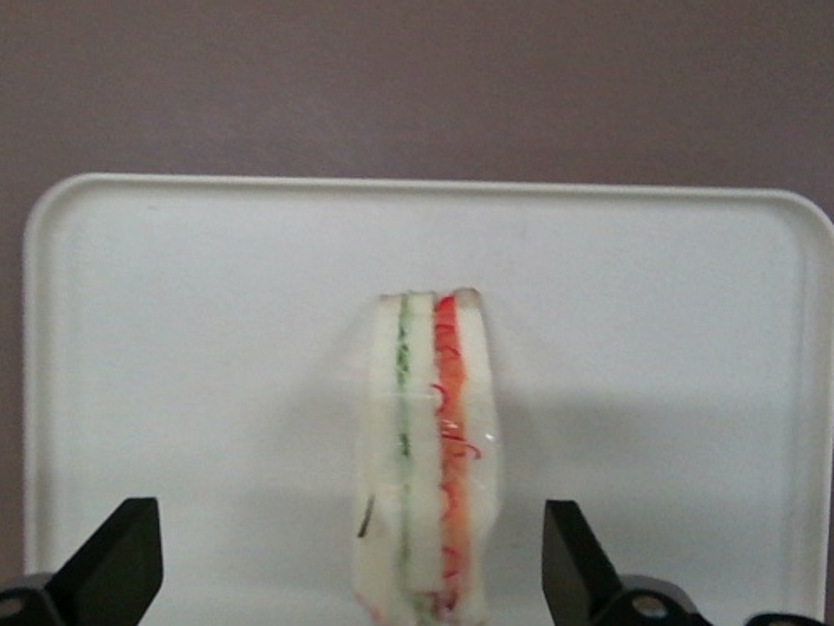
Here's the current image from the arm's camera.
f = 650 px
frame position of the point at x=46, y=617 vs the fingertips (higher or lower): lower
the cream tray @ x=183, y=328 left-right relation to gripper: left
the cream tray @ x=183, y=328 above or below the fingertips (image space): above
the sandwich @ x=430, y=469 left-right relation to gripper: right
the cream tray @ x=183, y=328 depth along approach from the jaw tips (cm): 15.5
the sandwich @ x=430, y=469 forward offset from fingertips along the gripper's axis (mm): 59
